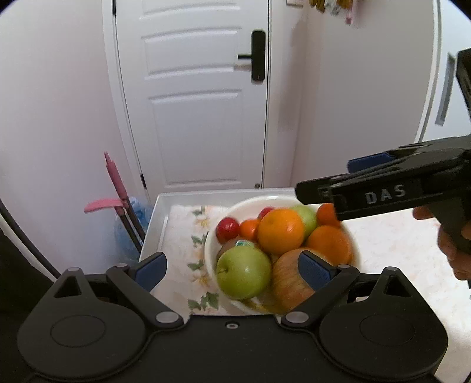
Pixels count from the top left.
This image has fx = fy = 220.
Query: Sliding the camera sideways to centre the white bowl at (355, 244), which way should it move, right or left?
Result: right
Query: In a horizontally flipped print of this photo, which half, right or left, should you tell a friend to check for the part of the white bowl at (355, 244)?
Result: left
